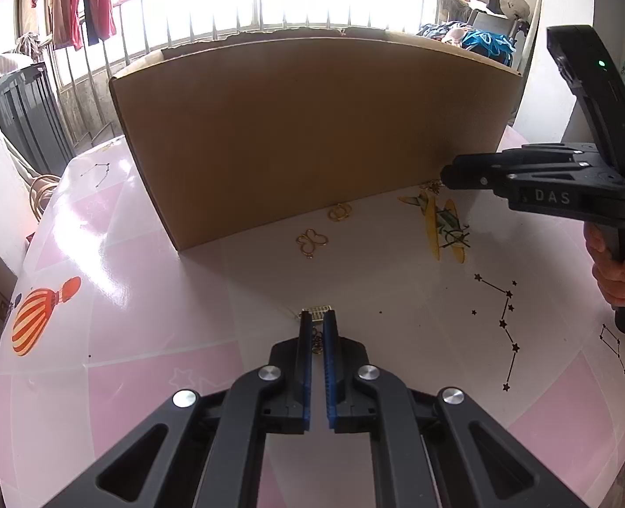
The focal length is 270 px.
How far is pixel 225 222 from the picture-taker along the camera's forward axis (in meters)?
0.16

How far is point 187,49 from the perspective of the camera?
20.8 cm

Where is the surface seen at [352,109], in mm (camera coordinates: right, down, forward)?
(22, -79, 131)

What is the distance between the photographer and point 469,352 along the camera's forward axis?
12.0 cm

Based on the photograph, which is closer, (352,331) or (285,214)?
(352,331)

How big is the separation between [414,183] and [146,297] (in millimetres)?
211

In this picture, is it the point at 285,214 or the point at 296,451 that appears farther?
the point at 285,214

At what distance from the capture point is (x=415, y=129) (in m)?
0.16

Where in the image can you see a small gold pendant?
(318,311)

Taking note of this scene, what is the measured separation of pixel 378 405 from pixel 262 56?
0.448 ft

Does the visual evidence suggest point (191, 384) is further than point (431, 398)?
Yes

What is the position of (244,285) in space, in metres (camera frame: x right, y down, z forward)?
(-0.038, 0.017, 0.145)

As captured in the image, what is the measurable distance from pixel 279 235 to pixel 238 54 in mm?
109

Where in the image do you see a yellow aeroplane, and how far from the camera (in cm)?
(445, 229), 17.6 cm

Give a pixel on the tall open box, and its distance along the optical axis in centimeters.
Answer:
(313, 137), 13.7 centimeters

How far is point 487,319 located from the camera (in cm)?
13.1

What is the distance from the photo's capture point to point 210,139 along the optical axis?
0.376ft

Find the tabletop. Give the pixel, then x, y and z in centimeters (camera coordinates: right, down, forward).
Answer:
(401, 312), at (4.7, 3.1, 13.6)

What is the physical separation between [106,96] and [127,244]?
178.3cm

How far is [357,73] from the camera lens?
11.4 cm

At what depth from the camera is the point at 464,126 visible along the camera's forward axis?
170 millimetres
